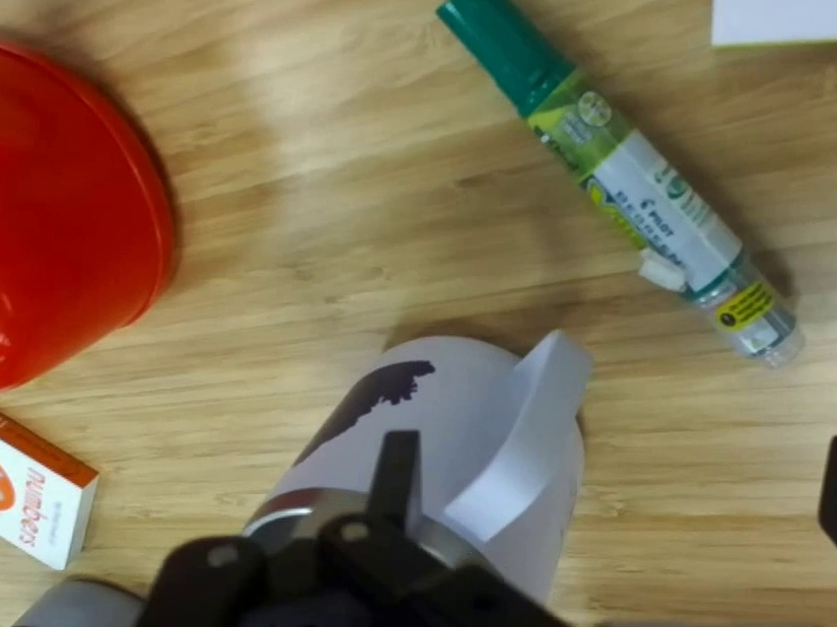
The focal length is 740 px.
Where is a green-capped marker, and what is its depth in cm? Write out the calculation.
Pixel: (697, 265)
Endpoints: (594, 203), (653, 148)
Apparent span = √((653 − 594)² + (203 − 148)²) = 81 px
Actual span ≈ 2.1 cm
Depth = focal length × actual span / apparent span = 740 × 2.1 / 81 = 19.2 cm
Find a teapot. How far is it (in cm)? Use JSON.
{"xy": [7, 234], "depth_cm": 21.5}
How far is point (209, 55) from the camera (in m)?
0.235
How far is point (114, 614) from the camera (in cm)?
43.8
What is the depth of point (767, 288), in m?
0.207
